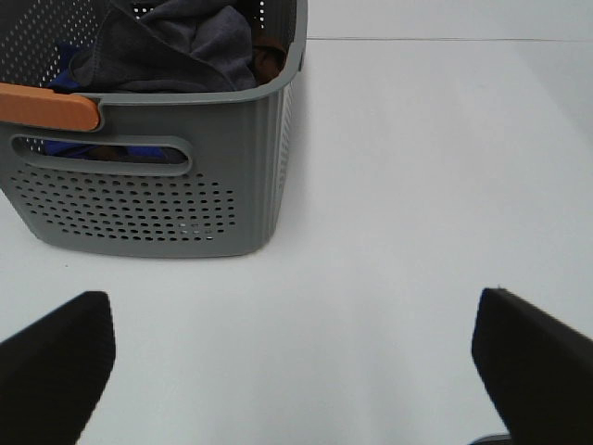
[request] Tell me the distance from the camera to the white table at (417, 185).
[reply] Approx. 50.7 cm
[request] the depth at the surface at (256, 416)?
[reply] Approx. 33.9 cm
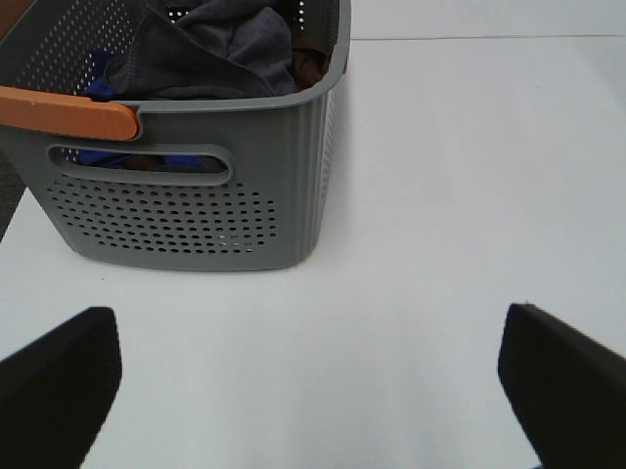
[request] Tell me the distance from the camera to the orange handle at (64, 112).
[reply] Approx. 28.1 cm
[request] the depth at the blue cloth at (98, 88)?
[reply] Approx. 47.6 cm
